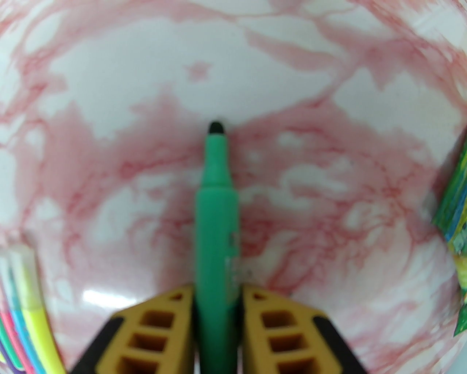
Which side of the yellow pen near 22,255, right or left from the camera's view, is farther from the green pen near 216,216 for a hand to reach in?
Left.
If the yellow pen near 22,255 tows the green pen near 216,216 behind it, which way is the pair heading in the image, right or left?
Left.
